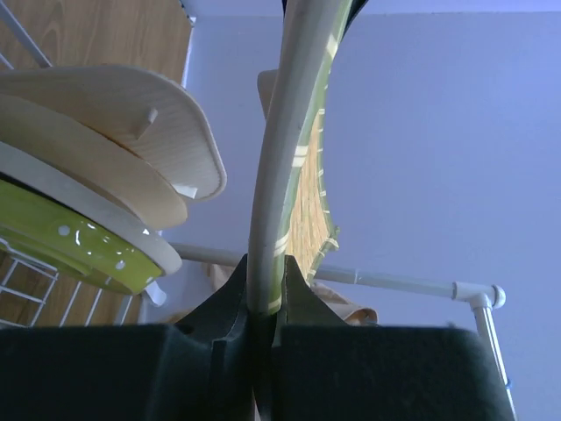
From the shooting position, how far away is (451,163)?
0.657 metres

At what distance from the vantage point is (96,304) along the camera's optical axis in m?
0.522

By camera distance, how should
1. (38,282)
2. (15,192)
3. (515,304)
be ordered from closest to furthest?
(15,192), (38,282), (515,304)

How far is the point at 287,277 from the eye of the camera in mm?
109

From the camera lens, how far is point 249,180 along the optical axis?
709 millimetres

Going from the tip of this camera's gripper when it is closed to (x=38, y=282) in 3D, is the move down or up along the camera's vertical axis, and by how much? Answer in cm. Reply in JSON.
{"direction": "down", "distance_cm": 6.4}

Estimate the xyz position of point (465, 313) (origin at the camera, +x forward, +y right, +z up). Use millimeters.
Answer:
(608, 326, -180)

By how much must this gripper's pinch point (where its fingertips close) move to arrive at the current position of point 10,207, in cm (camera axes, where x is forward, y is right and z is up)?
(6.6, -16.6, 2.3)

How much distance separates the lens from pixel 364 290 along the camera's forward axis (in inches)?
25.12

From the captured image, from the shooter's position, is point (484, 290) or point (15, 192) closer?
point (15, 192)

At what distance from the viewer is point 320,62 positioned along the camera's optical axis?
0.069 metres

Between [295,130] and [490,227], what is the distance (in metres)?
0.673

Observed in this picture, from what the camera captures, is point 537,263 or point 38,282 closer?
point 38,282

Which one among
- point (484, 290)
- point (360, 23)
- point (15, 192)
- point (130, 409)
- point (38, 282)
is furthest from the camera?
point (360, 23)

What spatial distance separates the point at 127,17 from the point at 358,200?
0.499 metres

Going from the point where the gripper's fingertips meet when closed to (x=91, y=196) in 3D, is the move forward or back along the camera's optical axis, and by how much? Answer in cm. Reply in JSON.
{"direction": "forward", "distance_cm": 7.7}

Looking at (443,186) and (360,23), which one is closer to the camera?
(443,186)

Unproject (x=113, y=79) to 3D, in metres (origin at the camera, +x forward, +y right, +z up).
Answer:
(0.258, -0.128, 0.101)

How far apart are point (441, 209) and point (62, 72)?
0.616 metres

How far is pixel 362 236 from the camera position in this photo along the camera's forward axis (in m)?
0.661

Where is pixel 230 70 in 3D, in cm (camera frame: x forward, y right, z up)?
(75.5, -11.4, 31.2)

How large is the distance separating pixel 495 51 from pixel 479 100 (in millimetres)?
110

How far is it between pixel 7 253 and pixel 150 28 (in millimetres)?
433

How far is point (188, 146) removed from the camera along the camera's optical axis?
32.1cm

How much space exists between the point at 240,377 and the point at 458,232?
2.172 feet

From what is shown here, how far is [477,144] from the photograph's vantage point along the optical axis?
0.655 m

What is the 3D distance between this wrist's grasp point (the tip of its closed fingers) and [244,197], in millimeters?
562
